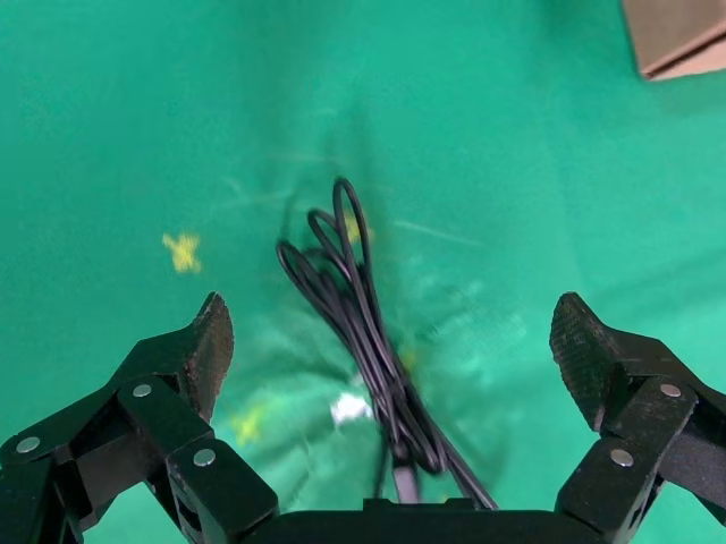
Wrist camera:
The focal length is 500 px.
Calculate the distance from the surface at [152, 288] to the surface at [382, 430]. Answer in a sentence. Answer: The actual distance between the surface at [152, 288] and the surface at [382, 430] is close to 11cm.
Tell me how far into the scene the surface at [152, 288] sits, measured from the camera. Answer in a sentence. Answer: The z-distance from the camera to the surface at [152, 288] is 19cm.
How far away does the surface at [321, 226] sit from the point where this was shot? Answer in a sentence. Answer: In camera coordinates, the surface at [321, 226] has a depth of 20cm.
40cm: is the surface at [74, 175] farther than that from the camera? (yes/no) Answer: No
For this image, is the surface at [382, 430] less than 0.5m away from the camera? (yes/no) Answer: Yes
